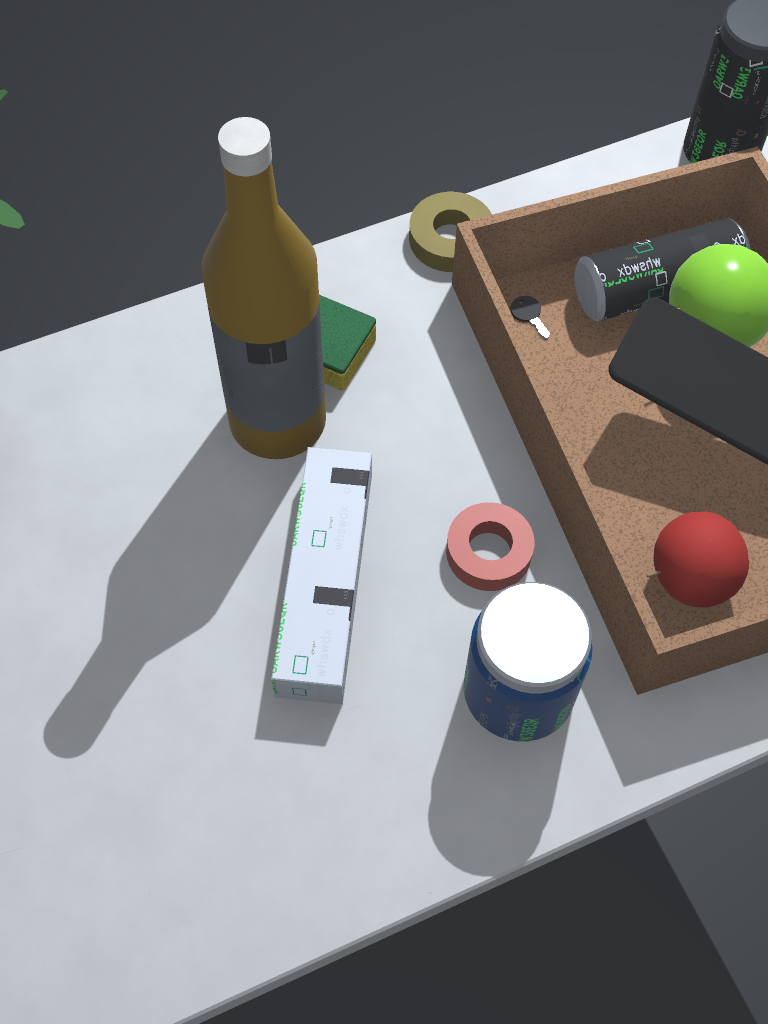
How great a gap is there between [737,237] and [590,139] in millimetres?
1149

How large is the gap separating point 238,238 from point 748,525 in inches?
17.19

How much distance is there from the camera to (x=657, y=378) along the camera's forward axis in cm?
94.9

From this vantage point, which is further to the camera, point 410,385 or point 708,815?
point 708,815

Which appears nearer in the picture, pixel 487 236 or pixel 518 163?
pixel 487 236

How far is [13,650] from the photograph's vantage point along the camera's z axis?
91.9 cm

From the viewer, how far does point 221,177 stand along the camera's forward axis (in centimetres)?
206.8

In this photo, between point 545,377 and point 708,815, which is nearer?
point 545,377

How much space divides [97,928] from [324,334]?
1.531 ft

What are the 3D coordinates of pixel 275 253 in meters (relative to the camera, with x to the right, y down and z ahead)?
(-0.068, -0.162, 0.812)

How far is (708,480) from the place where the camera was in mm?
987

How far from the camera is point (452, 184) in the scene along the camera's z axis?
2.065 m

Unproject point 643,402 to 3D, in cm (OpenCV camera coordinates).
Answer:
(20.4, -8.6, 102.0)

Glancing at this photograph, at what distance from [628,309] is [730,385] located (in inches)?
4.78

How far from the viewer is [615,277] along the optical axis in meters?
1.015

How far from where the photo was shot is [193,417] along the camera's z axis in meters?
1.013

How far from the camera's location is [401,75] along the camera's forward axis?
2179 mm
